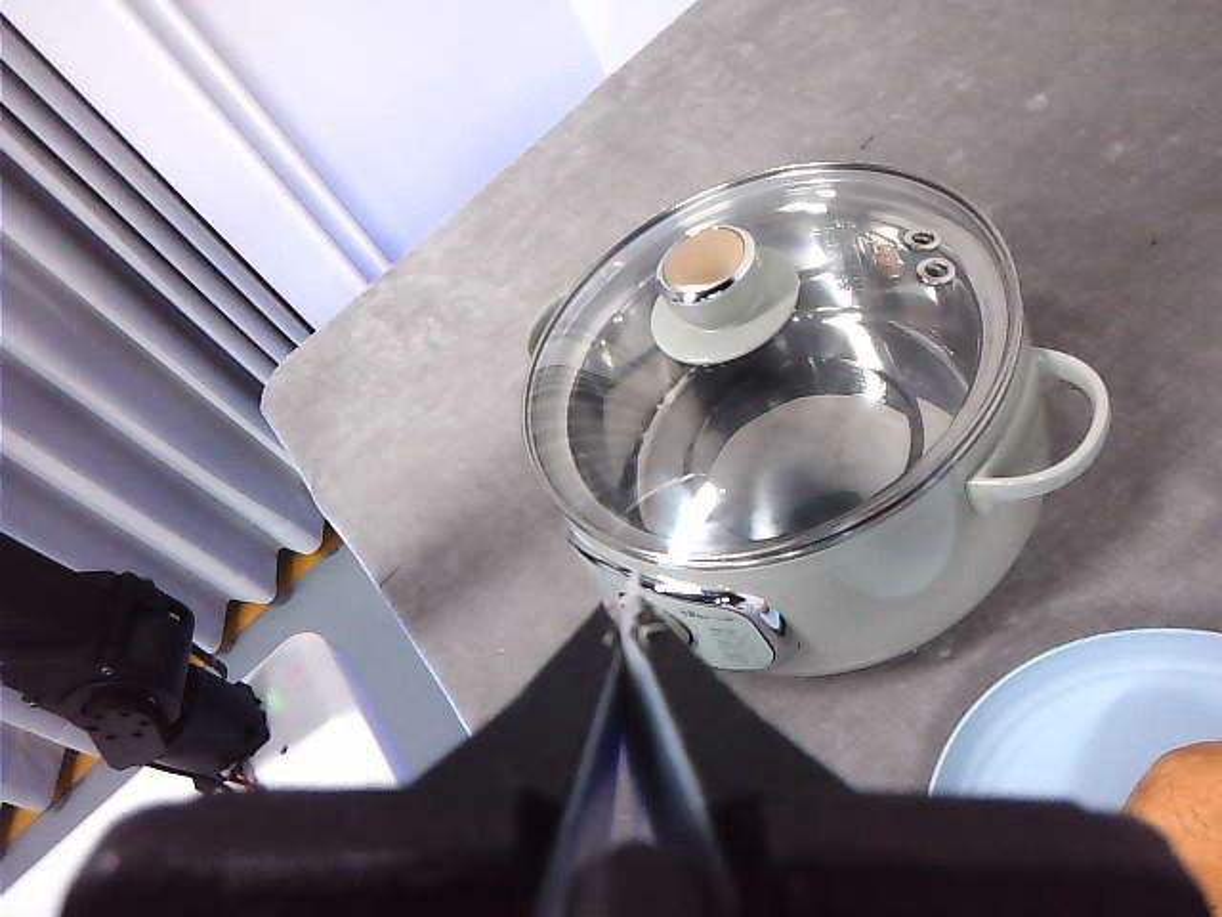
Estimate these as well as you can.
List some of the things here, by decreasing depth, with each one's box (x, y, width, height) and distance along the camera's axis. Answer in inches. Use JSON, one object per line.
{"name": "grey curtain", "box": [0, 21, 321, 627], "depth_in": 60.8}
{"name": "white electric cooking pot", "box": [525, 164, 584, 510], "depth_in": 20.1}
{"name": "light blue plate", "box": [930, 629, 292, 183], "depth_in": 15.0}

